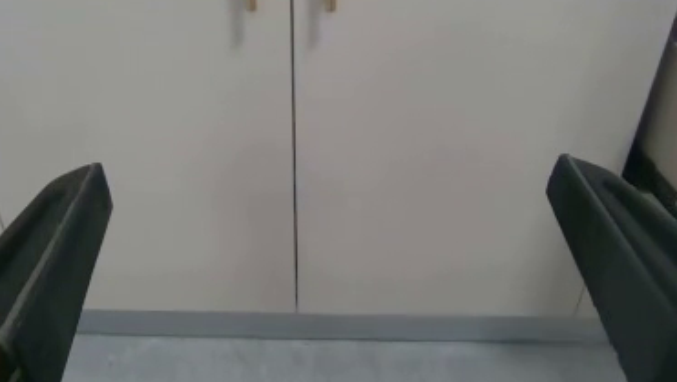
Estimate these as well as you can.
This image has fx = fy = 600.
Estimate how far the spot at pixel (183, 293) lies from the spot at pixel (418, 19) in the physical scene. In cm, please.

50.8 centimeters

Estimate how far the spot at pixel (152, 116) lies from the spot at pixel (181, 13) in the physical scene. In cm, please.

13.2 centimeters

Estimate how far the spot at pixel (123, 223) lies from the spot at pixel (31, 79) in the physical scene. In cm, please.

22.2 centimeters

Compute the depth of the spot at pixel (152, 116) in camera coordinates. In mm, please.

702 millimeters

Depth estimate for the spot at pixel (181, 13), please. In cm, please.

63.5 centimeters

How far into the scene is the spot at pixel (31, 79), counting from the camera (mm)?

665 millimeters

